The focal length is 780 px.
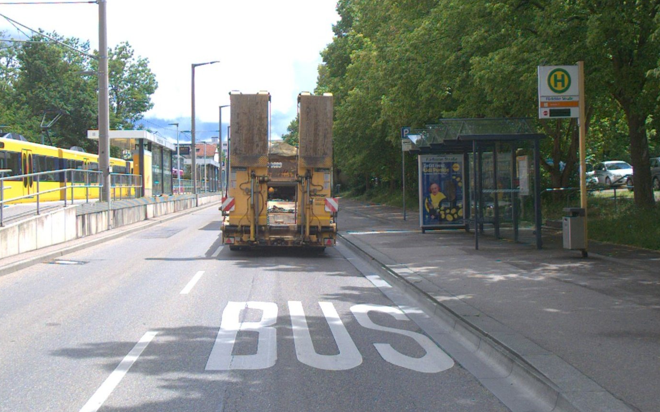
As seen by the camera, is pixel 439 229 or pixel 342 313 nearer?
pixel 342 313

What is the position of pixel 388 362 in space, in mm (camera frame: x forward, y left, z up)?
(6869, -510, -1306)

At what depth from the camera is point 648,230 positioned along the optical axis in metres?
16.4

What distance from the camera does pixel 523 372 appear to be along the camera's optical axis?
6.43 m

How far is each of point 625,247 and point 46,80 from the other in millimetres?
57476

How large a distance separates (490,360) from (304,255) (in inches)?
410

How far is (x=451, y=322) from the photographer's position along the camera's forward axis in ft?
29.1

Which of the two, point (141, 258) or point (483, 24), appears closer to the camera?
point (141, 258)

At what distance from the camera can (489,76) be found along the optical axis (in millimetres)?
16237

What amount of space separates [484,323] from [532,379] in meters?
1.82

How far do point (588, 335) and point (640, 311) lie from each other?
156cm

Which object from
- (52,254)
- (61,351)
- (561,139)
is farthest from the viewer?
(561,139)

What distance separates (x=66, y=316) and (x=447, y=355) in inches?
178

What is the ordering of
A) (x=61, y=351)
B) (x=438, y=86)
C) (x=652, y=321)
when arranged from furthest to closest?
(x=438, y=86) > (x=652, y=321) > (x=61, y=351)

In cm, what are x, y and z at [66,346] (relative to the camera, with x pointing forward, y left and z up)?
(746, 256, -130)

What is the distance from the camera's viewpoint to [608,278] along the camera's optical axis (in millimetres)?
11084

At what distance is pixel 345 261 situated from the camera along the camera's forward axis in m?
16.6

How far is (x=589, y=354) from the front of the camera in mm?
6486

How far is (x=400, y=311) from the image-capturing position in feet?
32.5

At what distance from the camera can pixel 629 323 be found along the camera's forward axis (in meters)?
7.87

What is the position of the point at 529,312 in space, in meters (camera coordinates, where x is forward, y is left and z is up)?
(8.54, -2.14, -1.10)

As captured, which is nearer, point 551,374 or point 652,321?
point 551,374

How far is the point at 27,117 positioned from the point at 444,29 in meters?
45.6
